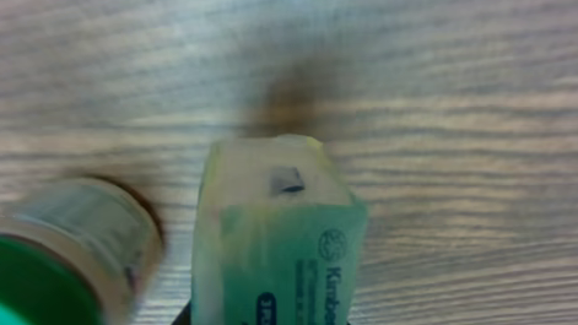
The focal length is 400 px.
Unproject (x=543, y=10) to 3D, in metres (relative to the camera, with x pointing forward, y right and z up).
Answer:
(0.155, 0.096, 0.058)

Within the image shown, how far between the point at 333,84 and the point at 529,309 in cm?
14.3

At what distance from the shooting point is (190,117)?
164mm

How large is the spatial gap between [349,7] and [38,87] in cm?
13.0

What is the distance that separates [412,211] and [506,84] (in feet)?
0.21

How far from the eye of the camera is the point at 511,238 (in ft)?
0.59

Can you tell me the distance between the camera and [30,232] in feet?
0.38

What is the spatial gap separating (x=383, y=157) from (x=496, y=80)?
0.05 m

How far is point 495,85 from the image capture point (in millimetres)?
162

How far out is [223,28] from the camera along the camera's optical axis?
155 mm

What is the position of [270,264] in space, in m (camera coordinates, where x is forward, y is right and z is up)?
(0.058, -0.003, -0.015)

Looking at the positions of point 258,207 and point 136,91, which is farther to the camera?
point 136,91

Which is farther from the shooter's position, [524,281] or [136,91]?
[524,281]

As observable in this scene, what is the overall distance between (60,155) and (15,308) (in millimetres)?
87

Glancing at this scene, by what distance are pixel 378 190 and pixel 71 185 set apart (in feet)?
0.42

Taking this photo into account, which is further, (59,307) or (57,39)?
(57,39)

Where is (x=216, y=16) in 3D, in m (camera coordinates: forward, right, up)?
(0.154, -0.028, 0.057)

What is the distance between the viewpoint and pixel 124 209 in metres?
0.16

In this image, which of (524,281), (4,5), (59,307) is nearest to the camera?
(59,307)

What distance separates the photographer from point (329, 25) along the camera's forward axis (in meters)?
0.15

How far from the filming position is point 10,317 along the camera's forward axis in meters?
0.10

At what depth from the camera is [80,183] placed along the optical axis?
159 millimetres

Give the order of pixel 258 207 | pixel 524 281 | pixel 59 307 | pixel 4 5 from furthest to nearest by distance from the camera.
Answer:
pixel 524 281 → pixel 4 5 → pixel 59 307 → pixel 258 207
